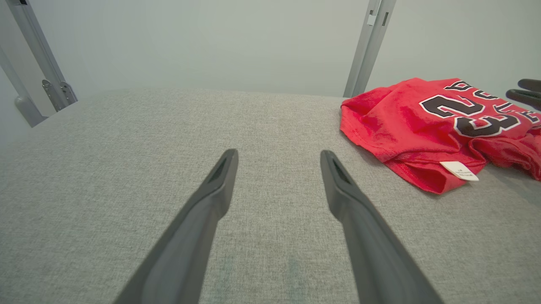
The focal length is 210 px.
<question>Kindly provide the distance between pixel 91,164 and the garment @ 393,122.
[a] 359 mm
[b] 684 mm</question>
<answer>[a] 359 mm</answer>
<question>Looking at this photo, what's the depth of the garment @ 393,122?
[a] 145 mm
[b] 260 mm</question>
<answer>[b] 260 mm</answer>
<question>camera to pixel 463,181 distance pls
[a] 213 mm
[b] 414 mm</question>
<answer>[a] 213 mm</answer>
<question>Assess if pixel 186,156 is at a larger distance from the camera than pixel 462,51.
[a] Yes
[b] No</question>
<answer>[b] No</answer>
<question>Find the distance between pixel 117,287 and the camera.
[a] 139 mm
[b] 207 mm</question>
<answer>[a] 139 mm</answer>
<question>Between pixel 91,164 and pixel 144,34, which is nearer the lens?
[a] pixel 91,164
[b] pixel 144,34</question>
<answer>[a] pixel 91,164</answer>
